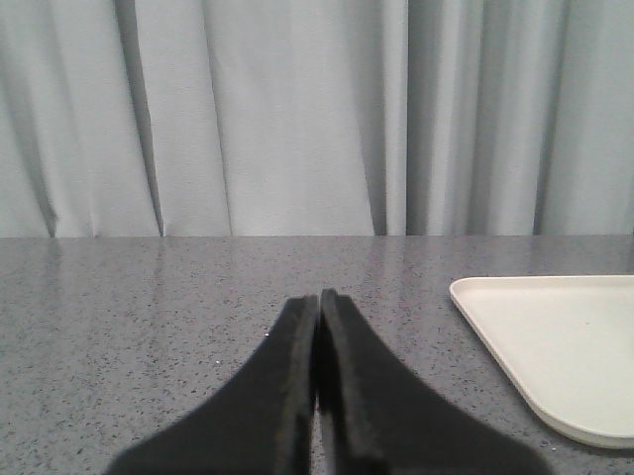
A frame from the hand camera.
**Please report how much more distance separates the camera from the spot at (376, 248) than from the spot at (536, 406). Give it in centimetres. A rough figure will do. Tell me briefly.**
Roughly 31 centimetres farther from the camera.

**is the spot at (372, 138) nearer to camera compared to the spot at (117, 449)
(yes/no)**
no

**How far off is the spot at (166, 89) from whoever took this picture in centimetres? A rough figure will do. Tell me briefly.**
Its depth is about 58 centimetres.

